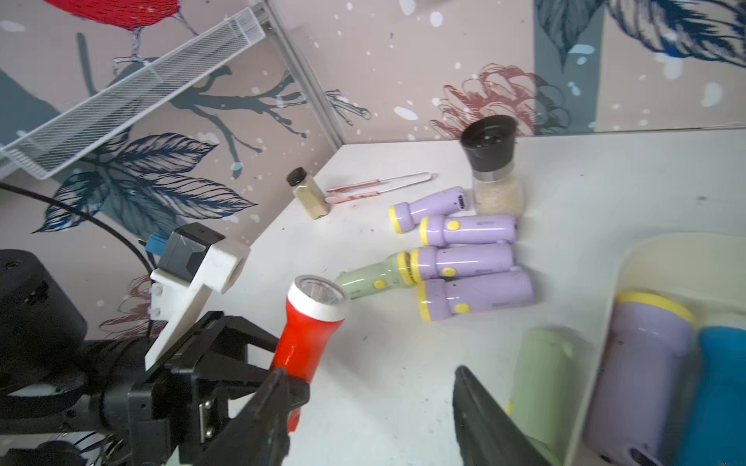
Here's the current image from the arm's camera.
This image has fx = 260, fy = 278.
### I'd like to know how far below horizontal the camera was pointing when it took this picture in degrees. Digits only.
39

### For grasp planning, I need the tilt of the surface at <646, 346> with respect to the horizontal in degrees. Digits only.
9

